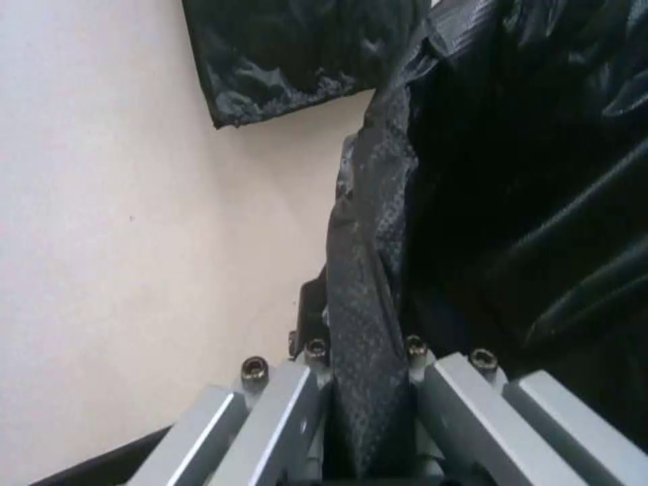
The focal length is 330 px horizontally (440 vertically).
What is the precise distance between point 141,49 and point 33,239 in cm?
21.0

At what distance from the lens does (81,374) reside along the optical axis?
457mm

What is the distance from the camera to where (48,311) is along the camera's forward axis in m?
0.412

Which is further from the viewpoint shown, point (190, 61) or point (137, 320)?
point (137, 320)

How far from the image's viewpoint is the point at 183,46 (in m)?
0.363

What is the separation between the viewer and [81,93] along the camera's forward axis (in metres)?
0.344

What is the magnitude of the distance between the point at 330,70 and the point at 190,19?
0.145m

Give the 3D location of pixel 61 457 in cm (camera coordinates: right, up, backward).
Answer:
(-39.7, -24.1, -49.4)

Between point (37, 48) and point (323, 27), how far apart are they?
281 mm

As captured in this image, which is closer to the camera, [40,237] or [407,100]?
[407,100]

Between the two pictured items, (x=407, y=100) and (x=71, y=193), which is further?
(x=71, y=193)

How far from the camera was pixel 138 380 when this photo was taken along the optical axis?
19.29 inches

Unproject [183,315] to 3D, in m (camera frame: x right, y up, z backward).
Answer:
(-0.203, -0.076, -0.478)

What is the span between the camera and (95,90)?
347 millimetres

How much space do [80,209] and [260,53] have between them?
25.7 centimetres

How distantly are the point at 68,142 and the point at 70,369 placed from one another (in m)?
0.243

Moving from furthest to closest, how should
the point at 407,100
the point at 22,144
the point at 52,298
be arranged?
1. the point at 52,298
2. the point at 22,144
3. the point at 407,100

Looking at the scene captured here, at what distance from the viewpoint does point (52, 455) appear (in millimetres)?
487

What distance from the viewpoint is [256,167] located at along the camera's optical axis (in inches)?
17.35

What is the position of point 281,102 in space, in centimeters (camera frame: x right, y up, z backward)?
(-4.4, 11.5, -35.3)

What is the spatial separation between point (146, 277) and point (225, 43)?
262 millimetres

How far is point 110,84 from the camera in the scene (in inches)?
13.77

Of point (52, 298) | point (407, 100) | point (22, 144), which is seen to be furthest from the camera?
point (52, 298)
